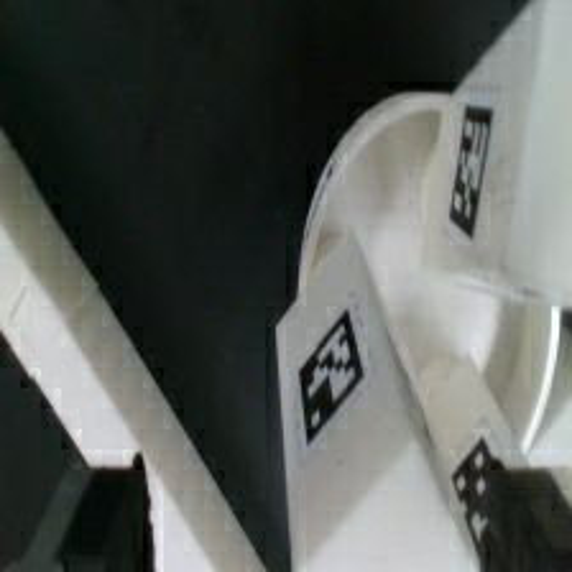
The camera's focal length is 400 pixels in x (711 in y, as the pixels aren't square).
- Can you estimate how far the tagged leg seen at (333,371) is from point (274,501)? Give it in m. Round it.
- Approximately 0.10 m.
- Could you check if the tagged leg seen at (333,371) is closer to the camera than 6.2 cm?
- no
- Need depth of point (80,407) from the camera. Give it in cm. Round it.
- It's roughly 17 cm from the lens.
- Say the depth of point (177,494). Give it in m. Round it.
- Roughly 0.17 m.
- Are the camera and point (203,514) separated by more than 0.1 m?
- yes
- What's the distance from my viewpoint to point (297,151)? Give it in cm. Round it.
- Estimated at 18 cm.
